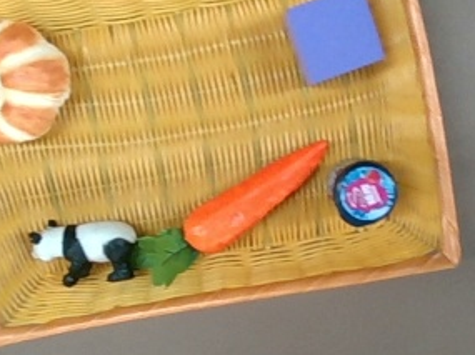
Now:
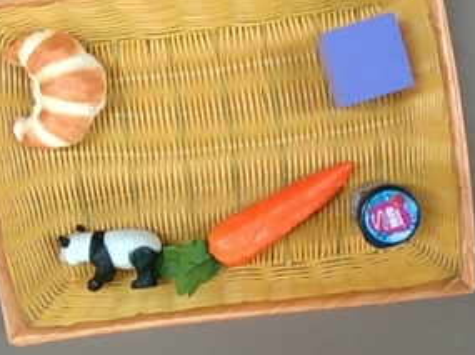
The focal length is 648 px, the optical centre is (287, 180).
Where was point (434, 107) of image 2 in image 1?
[406, 80]
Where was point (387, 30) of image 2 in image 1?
[355, 4]
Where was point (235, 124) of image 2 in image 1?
[205, 108]
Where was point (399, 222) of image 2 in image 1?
[375, 199]
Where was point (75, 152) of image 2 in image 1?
[42, 145]
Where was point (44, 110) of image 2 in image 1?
[6, 104]
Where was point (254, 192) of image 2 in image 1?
[228, 177]
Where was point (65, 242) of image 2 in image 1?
[37, 238]
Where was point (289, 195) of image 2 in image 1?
[264, 178]
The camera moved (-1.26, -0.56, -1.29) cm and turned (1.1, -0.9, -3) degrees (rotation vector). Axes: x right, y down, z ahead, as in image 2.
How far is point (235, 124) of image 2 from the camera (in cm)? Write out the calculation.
Match in image 1: (205, 108)
Lens distortion: small
With the camera's turn undone = (205, 108) rotated by (-1.1, 0.9, 3) degrees = (219, 117)
Parallax in x = 219 - 235 = -16 px
Pixels from centre = 219 - 287 = -68 px
Depth = (focal length * move right - pixels from centre * move ahead) / parallax = (648 * (-1.26) - (-68) * (-1.29)) / (-16) = (-816.48 - 87.72) / (-16) = -904.2 / (-16) = 56.5 cm
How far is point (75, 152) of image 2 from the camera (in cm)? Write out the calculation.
Match in image 1: (42, 145)
Lens distortion: small
With the camera's turn undone = (42, 145) rotated by (-1.1, 0.9, 3) degrees = (56, 145)
Parallax in x = 56 - 75 = -19 px
Pixels from centre = 56 - 287 = -231 px
Depth = (focal length * move right - pixels from centre * move ahead) / parallax = (648 * (-1.26) - (-231) * (-1.29)) / (-19) = (-816.48 - 297.99) / (-19) = -1114.47 / (-19) = 58.7 cm
